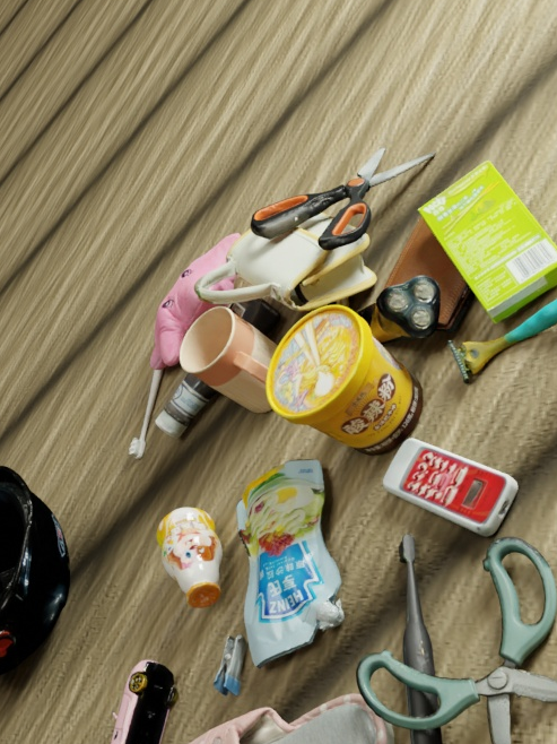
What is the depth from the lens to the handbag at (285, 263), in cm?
114.7
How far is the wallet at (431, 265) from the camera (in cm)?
104.5
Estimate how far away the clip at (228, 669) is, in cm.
98.9
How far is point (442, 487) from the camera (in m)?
0.901
